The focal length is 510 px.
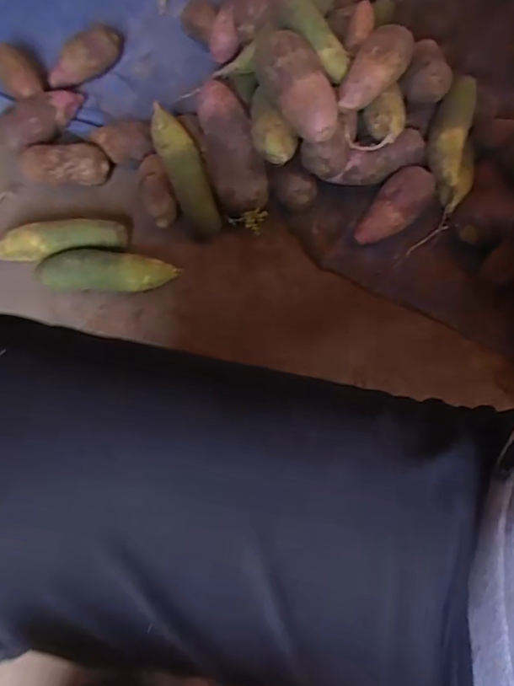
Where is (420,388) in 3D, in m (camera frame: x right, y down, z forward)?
(0.218, 0.061, 0.676)

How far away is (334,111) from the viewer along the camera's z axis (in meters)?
0.668

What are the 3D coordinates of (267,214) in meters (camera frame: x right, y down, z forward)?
(0.016, -0.196, 0.776)

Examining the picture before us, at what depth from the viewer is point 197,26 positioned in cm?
96.7

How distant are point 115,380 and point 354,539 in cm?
13.1

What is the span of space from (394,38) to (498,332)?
0.425 metres

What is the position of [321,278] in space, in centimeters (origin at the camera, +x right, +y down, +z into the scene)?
(9.6, -9.6, 75.3)

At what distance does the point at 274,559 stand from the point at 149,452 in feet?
0.234

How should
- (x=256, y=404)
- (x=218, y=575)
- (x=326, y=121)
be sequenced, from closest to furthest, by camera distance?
1. (x=218, y=575)
2. (x=256, y=404)
3. (x=326, y=121)

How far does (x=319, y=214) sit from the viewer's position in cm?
77.5

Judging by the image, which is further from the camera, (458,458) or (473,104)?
(473,104)

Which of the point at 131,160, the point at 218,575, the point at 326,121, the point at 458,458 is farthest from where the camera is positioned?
the point at 131,160

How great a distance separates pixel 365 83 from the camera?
2.272ft

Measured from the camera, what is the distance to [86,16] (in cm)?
104.7

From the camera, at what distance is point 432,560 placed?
24.8 cm

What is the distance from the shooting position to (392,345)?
27.71 inches

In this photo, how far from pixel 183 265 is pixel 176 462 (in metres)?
0.587

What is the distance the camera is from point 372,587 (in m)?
0.239

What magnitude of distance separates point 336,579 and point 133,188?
2.422 ft

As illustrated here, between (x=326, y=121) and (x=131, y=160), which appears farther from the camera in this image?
(x=131, y=160)

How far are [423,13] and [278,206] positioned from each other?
0.598 m

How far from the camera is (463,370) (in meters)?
0.675

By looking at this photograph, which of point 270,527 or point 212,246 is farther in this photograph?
point 212,246
